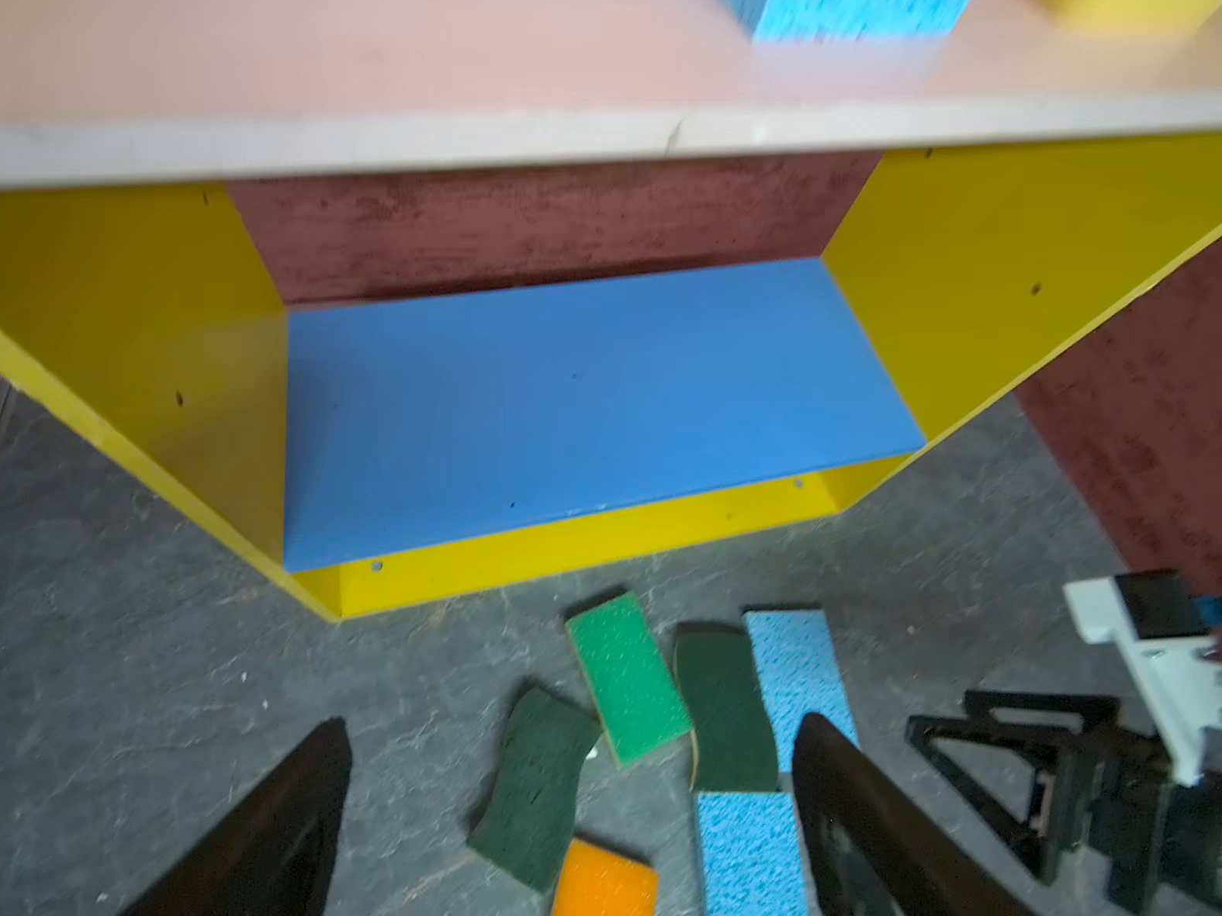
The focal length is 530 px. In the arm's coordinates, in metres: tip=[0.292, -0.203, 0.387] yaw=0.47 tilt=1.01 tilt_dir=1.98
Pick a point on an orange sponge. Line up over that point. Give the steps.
Orange sponge: pixel (610, 885)
Where the gripper would land: (520, 775)
Error right in the picture ≈ 0.065 m
Error up in the picture ≈ -0.064 m
Picture right, in the arm's axes = (cos(yaw), sin(yaw)) = (cos(0.47), sin(0.47)) = (0.892, 0.453)
Picture up, in the arm's axes = (-sin(yaw), cos(yaw)) = (-0.453, 0.892)
Move = error right × picture right + error up × picture up = 0.065 × (0.892, 0.453) + (-0.064) × (-0.453, 0.892) = (0.087, -0.028) m
Target = tip + move = (0.292, -0.203) + (0.087, -0.028) = (0.379, -0.231) m
Length of the move = √(0.087² + (-0.028)²) = 0.091 m
Lined up already (within 0.02 m)? 0.091 ≥ 0.02, so no
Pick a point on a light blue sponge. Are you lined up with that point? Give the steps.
Light blue sponge: pixel (801, 681)
Where the gripper would land: (520, 775)
Error right in the picture ≈ 0.241 m
Error up in the picture ≈ 0.064 m
Picture right, in the arm's axes = (cos(yaw), sin(yaw)) = (cos(0.47), sin(0.47)) = (0.892, 0.453)
Picture up, in the arm's axes = (-sin(yaw), cos(yaw)) = (-0.453, 0.892)
Move = error right × picture right + error up × picture up = 0.241 × (0.892, 0.453) + 0.064 × (-0.453, 0.892) = (0.186, 0.166) m
Target = tip + move = (0.292, -0.203) + (0.186, 0.166) = (0.478, -0.037) m
Length of the move = √(0.186² + 0.166²) = 0.249 m
Lined up (within 0.02 m)? 0.249 ≥ 0.02, so no
